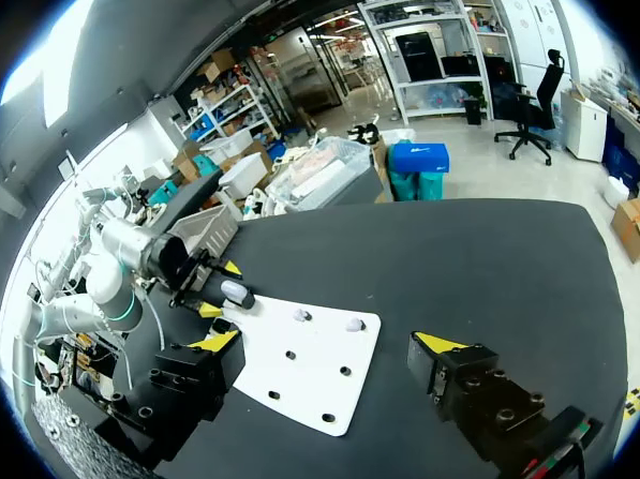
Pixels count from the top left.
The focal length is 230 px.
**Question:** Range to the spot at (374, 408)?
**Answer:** The depth is 19.0 centimetres.

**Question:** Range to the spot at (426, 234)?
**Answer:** The depth is 32.8 centimetres.

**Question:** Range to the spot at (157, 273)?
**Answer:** The depth is 32.1 centimetres.

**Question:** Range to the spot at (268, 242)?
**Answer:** The depth is 49.6 centimetres.

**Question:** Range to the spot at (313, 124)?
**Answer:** The depth is 389.5 centimetres.

